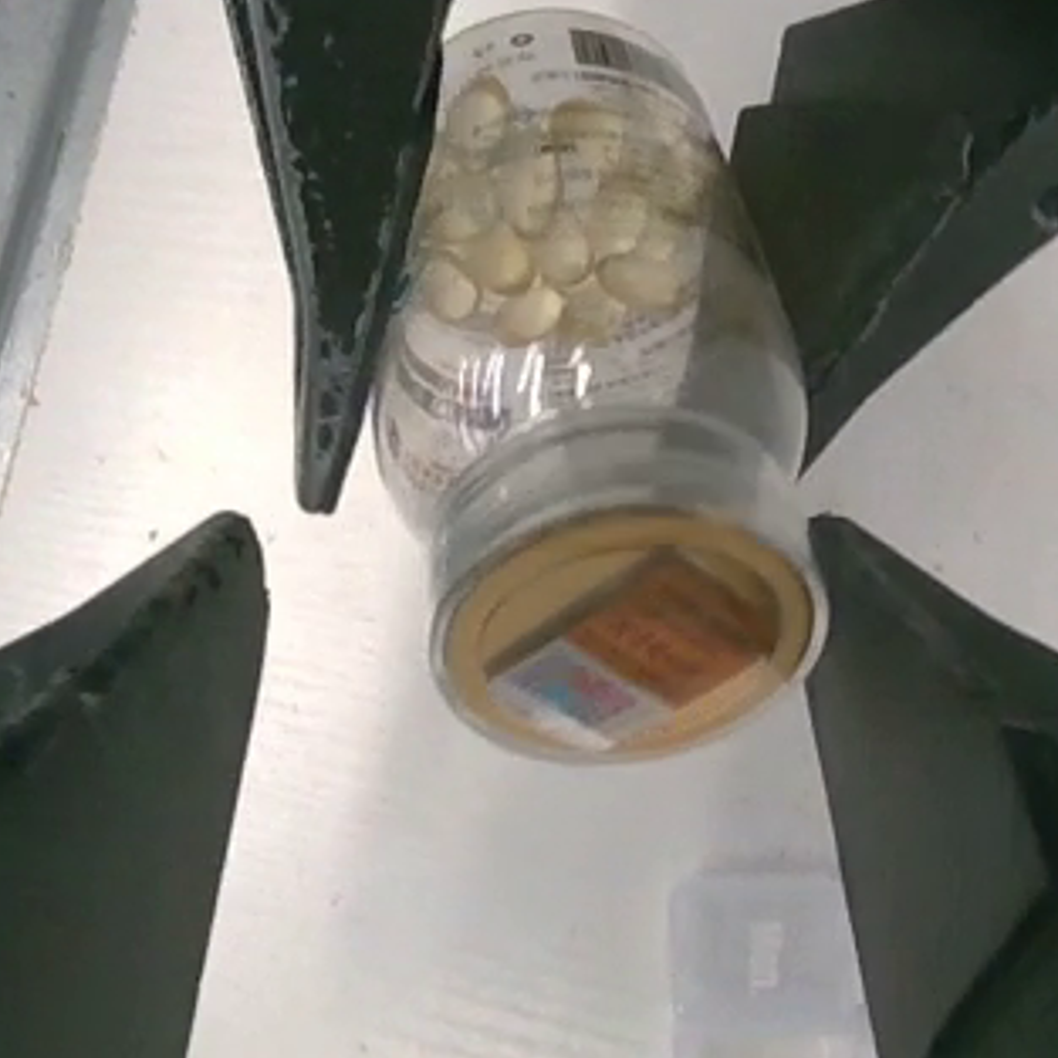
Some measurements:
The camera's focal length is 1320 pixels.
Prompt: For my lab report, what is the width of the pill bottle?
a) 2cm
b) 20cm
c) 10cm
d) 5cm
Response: d

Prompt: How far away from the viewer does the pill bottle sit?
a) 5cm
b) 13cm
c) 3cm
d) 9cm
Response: b

